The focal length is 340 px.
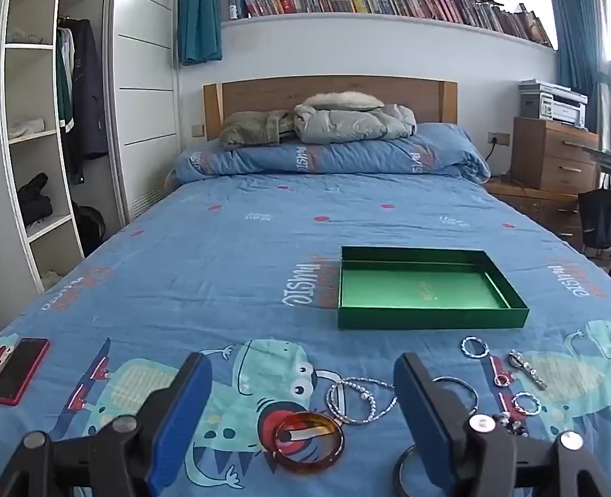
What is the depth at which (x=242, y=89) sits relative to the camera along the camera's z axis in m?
1.887

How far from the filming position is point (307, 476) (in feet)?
0.878

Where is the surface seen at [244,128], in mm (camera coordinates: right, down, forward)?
(-290, -581, 1529)

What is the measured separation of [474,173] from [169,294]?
1.537 metres

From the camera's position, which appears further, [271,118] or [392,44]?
[392,44]

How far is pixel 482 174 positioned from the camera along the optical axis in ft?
5.014

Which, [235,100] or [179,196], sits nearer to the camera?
[179,196]

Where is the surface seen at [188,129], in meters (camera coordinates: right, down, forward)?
(-0.783, -0.811, 2.058)

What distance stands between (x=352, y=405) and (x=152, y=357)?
0.284m

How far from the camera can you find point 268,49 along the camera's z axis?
182.6 centimetres

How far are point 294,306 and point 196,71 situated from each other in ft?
6.523

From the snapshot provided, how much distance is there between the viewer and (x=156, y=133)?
1.757 meters

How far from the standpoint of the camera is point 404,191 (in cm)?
124.3

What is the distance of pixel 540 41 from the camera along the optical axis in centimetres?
155.4

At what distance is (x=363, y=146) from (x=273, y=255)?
101.6 cm

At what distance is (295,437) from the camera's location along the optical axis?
1.024ft

